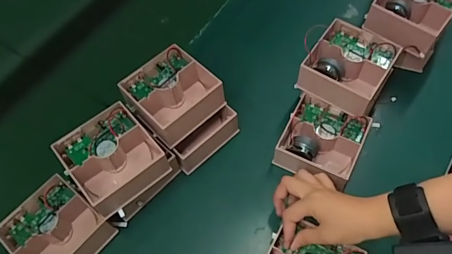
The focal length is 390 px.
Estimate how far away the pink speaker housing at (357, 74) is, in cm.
54.1
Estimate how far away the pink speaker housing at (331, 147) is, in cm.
54.2
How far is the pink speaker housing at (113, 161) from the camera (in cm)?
48.8
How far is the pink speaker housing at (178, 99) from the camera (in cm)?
53.0
